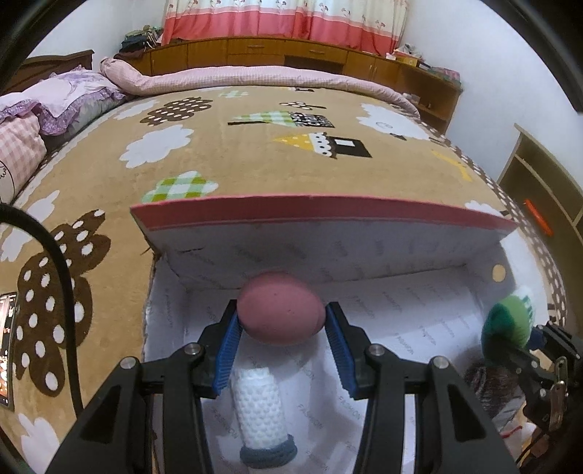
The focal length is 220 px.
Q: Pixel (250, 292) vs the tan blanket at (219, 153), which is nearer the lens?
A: pixel (250, 292)
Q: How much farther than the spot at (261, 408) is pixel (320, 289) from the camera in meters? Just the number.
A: 0.070
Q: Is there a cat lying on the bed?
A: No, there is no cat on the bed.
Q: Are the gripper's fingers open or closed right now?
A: Open, spread apart
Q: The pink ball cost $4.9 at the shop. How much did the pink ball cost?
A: $4.9
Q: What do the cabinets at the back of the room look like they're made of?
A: Wood
